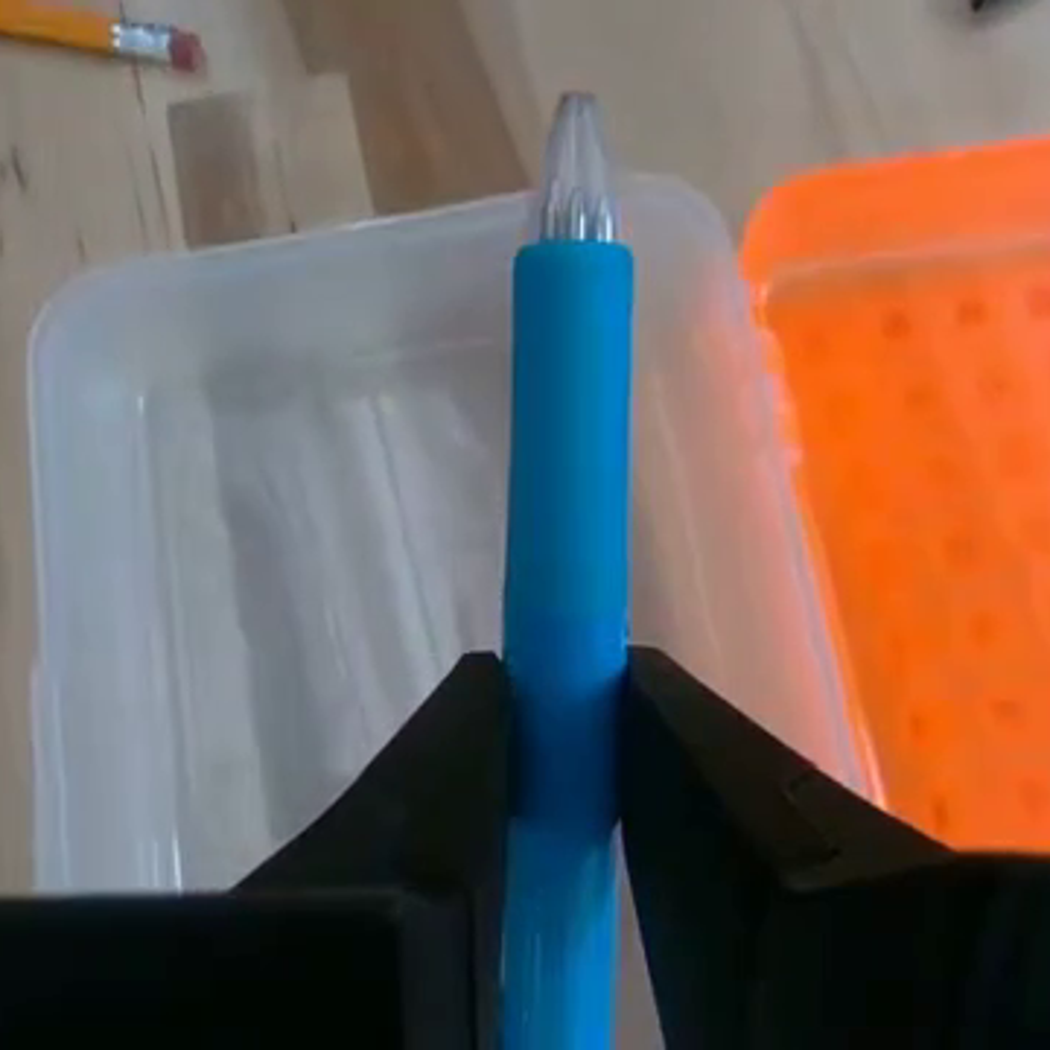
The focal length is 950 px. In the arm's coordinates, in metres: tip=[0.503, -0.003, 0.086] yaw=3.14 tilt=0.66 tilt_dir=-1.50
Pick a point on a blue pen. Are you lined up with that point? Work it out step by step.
Blue pen: pixel (567, 555)
Spot straight below the gripper: (554, 687)
Gap right in the image ≈ 0.001 m
Gap up in the image ≈ 0.012 m
Image right, in the arm's axes = (cos(yaw), sin(yaw)) = (cos(3.14), sin(3.14)) = (-1.000, 0.002)
Image up, in the arm's axes = (-sin(yaw), cos(yaw)) = (-0.002, -1.000)
Move = gap right · image right + gap up · image up = 0.001 · (-1.000, 0.002) + 0.012 · (-0.002, -1.000) = (-0.001, -0.012) m
Target = tip + move = (0.503, -0.003) + (-0.001, -0.012) = (0.502, -0.015) m
Distance to move = √((-0.001)² + (-0.012)²) = 0.012 m
Lined up (within 0.02 m)? 0.012 < 0.02, so yes
